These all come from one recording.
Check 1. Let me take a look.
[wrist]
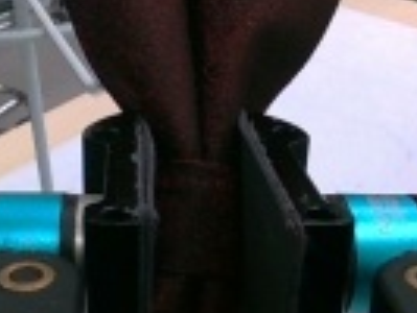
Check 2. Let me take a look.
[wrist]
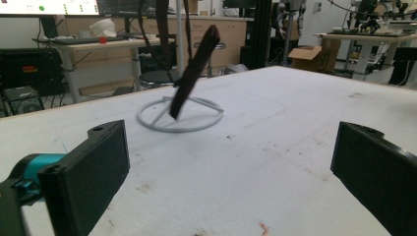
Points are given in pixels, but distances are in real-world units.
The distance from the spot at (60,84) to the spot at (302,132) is 272.3 cm.
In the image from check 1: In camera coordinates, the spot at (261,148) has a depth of 9.6 cm.
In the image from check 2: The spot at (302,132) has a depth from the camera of 29.6 cm.
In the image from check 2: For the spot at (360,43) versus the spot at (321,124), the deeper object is the spot at (360,43).
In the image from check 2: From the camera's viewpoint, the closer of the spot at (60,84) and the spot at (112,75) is the spot at (112,75).
